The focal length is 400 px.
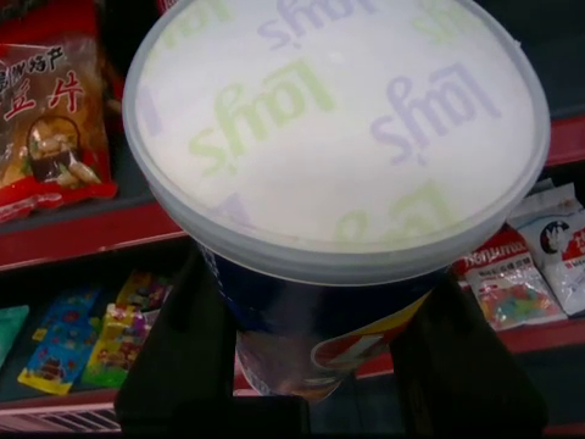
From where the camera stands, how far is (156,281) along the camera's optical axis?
33.39 inches

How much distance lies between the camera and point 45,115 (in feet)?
1.393

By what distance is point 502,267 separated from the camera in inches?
26.98

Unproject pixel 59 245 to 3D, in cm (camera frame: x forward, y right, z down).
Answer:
(41.7, -25.3, 2.9)

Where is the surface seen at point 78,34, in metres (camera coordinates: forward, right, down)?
(0.466, -0.256, -0.221)

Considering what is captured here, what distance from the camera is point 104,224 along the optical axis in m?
0.407

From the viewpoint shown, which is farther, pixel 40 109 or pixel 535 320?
pixel 535 320

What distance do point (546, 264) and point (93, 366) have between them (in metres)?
0.835

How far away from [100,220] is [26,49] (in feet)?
0.767

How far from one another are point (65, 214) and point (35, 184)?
51mm

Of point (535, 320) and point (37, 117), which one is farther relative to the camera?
point (535, 320)

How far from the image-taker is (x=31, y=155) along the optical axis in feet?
1.396

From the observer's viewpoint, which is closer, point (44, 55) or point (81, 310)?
point (44, 55)

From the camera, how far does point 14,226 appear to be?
0.417 metres

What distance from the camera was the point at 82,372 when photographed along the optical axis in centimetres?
73.4

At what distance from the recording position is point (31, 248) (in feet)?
1.378

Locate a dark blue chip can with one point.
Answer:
(338,145)

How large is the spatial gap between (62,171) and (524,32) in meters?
0.562
